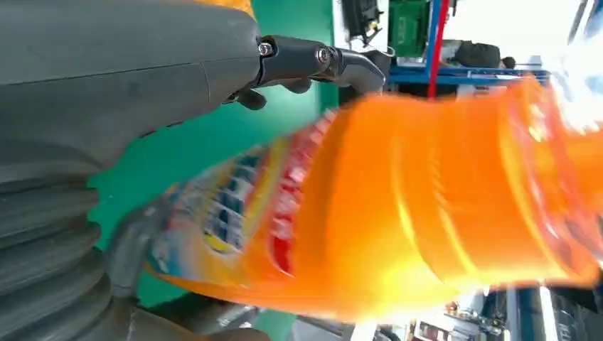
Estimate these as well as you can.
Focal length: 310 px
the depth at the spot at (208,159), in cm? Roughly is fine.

46 cm

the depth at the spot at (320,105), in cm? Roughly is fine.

78 cm

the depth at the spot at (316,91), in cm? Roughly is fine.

75 cm

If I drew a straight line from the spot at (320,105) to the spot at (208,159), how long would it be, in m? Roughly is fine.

0.39 m

